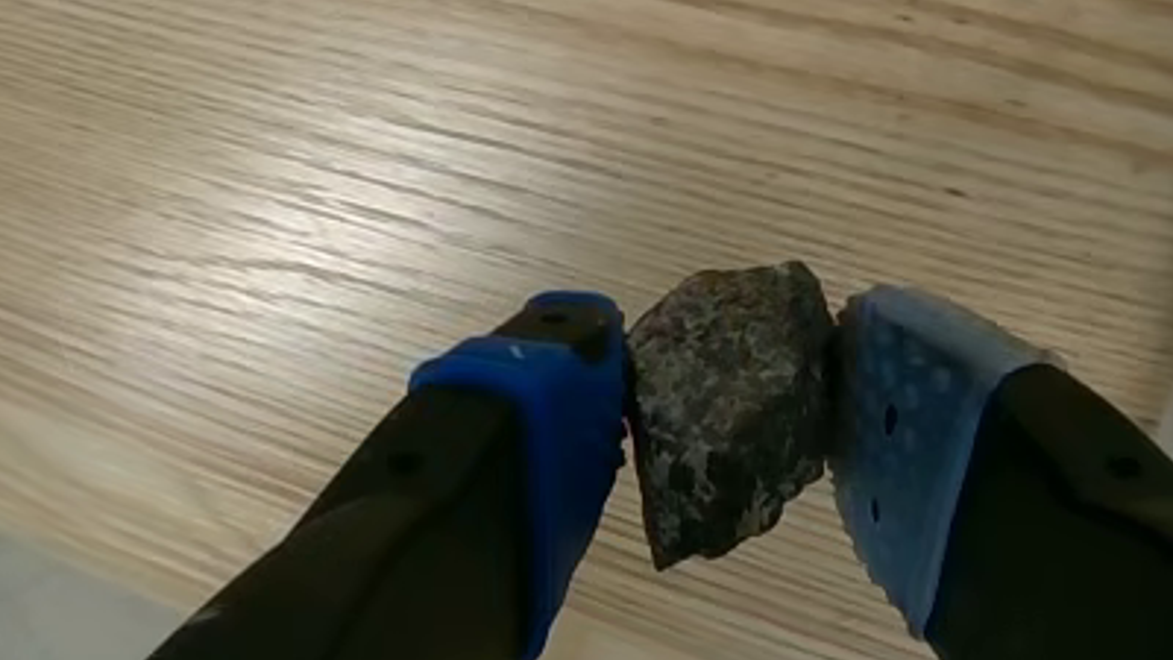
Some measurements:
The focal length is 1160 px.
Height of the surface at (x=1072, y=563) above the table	3.4 cm
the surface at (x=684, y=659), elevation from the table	0.0 cm
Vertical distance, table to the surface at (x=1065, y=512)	3.3 cm
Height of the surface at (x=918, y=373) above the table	1.6 cm
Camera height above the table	12.5 cm
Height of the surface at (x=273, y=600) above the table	7.2 cm
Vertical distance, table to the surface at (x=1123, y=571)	3.9 cm
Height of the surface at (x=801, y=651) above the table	0.0 cm
